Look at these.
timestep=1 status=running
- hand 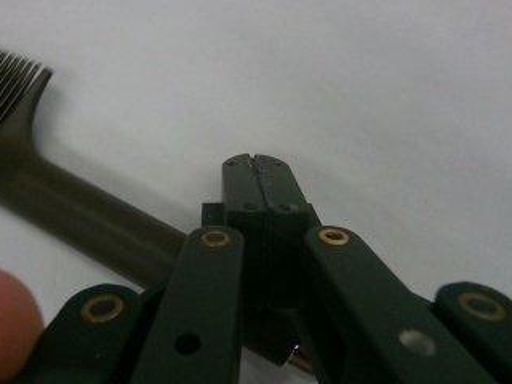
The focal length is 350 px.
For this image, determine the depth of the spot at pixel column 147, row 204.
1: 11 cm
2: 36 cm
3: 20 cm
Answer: 1
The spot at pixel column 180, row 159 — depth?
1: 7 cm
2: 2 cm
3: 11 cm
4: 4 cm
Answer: 3
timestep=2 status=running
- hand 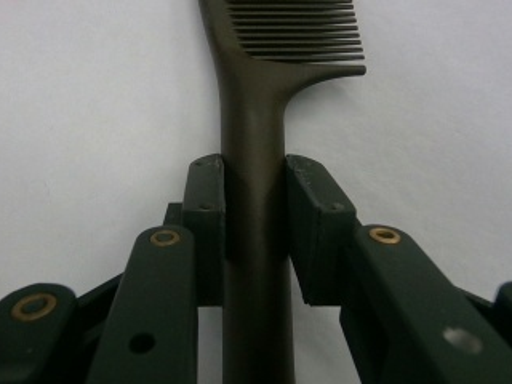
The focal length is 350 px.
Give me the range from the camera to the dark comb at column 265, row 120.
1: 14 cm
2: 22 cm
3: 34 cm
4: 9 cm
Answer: 4
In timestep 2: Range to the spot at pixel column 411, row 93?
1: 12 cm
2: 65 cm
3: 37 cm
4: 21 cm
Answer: 1
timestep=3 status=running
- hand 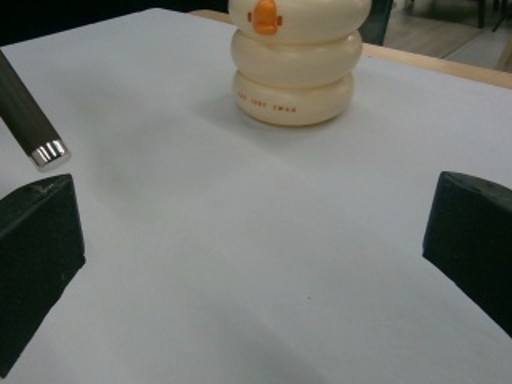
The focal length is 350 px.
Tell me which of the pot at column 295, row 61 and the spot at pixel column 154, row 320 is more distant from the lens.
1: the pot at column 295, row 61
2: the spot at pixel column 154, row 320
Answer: 1
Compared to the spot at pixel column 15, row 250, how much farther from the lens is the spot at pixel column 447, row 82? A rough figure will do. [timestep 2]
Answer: 3 cm.
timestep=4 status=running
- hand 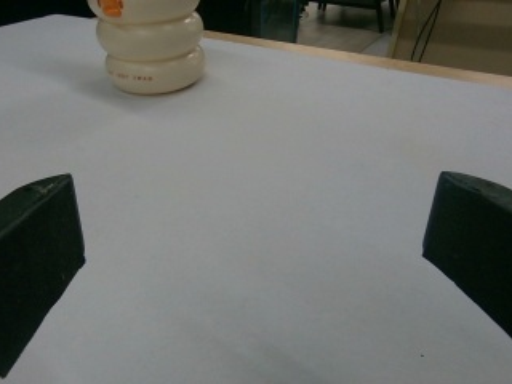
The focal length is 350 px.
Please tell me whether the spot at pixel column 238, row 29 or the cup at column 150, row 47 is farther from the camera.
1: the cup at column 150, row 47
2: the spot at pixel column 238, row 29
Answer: 2
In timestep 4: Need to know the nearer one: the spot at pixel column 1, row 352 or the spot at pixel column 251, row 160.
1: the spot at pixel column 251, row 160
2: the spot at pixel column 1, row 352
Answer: 2
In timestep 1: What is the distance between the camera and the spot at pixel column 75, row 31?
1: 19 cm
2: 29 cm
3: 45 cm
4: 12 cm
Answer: 4
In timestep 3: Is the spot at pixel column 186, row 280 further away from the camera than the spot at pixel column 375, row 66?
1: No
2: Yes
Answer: 1
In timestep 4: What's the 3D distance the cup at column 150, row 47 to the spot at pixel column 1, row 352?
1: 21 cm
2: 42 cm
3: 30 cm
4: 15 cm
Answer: 3
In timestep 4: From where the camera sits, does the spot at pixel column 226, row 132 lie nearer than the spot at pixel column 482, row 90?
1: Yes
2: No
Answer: 1
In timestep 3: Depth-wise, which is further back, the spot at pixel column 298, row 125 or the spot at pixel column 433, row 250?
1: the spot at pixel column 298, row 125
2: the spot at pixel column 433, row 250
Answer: 1
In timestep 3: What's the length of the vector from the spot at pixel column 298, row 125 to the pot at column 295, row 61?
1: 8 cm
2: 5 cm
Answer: 2
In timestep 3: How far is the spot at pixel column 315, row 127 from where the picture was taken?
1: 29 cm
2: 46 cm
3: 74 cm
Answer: 1
